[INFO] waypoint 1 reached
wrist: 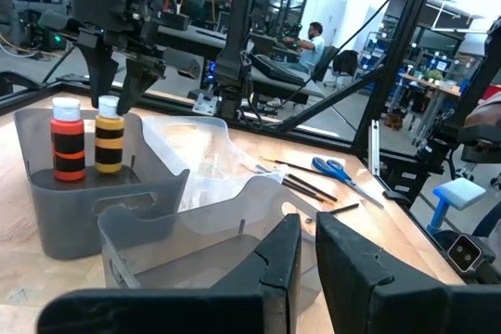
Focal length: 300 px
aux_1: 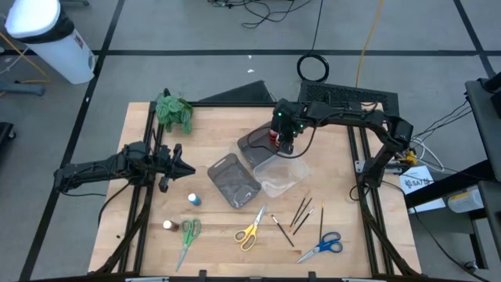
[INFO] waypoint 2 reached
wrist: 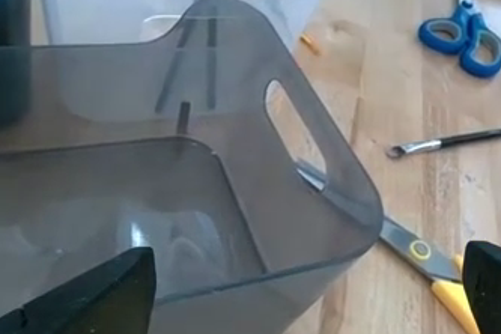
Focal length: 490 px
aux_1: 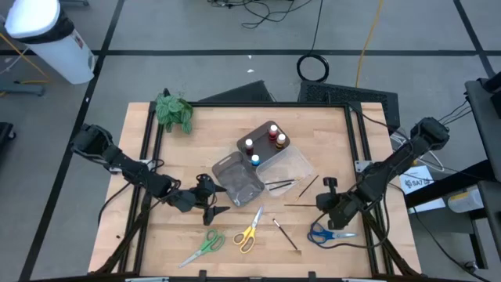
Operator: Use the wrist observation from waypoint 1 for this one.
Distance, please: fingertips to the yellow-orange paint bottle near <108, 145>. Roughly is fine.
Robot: The yellow-orange paint bottle near <108, 145> is 15 inches away.
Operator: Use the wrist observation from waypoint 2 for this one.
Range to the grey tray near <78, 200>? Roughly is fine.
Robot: Estimated at 9 inches.
